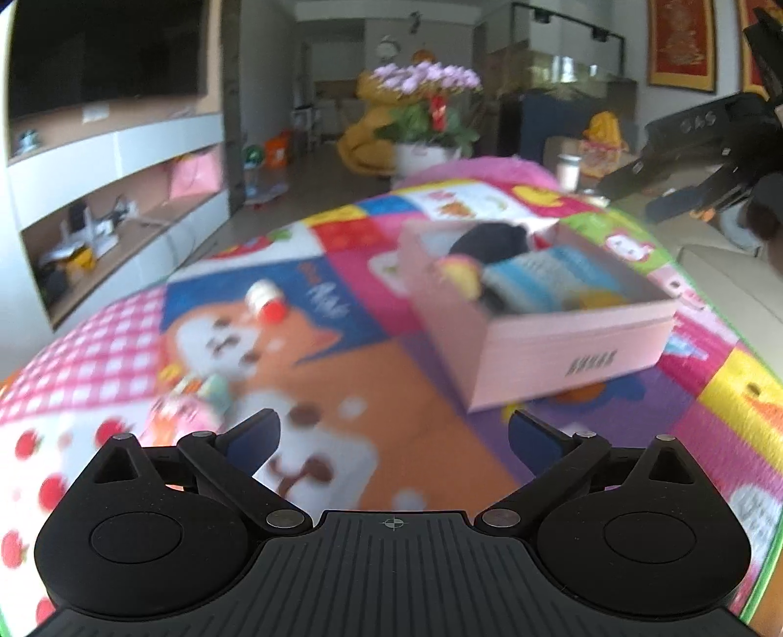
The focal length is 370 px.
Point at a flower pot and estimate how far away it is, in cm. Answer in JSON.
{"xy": [426, 152], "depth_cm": 120.0}
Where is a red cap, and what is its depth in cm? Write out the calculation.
Location: (272, 311)
Endpoints: (263, 322), (284, 301)
Size in pixels = √((284 - 263)² + (322 - 301)²) = 30 px
Actual size ≈ 2.6 cm
Distance from the camera = focal length × actual size / size in pixels = 370 × 2.6 / 30 = 32.1 cm
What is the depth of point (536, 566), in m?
0.05
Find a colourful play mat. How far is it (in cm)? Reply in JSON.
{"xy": [342, 392], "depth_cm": 25.0}
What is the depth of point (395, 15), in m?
3.92
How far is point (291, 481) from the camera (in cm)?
18.6
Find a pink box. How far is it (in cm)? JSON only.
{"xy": [562, 343], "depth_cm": 22.0}
